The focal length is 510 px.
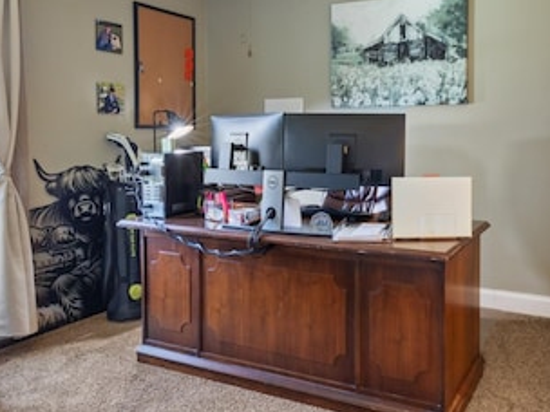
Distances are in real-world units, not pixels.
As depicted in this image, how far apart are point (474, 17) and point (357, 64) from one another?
97 centimetres

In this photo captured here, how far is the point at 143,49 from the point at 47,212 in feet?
4.74

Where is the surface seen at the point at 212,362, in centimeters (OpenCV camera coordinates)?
(-30, 78, 284)

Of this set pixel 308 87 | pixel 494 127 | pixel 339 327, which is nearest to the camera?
pixel 339 327

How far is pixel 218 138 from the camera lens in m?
2.83

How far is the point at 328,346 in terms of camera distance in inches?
96.7

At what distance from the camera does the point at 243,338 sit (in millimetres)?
2727

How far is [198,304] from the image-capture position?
2863 millimetres

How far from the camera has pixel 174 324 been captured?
297 cm

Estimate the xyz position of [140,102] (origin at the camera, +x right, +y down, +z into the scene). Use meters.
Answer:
(-1.04, -0.84, 4.17)

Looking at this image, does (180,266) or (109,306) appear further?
(109,306)

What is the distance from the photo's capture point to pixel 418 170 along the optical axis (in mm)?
3799

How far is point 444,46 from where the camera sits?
3.48 metres

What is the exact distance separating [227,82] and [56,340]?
2449 mm

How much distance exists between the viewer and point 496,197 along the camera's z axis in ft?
11.4

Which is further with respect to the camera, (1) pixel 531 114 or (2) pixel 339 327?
(1) pixel 531 114

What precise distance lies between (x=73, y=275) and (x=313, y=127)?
7.11ft

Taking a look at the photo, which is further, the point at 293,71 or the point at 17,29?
the point at 293,71

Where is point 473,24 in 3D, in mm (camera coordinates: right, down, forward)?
(1422, -1306, 3372)

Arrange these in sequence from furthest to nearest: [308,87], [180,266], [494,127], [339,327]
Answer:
[308,87], [494,127], [180,266], [339,327]

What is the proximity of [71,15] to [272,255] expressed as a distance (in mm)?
2349

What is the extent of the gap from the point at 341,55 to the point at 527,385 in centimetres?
267

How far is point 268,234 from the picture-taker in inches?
100
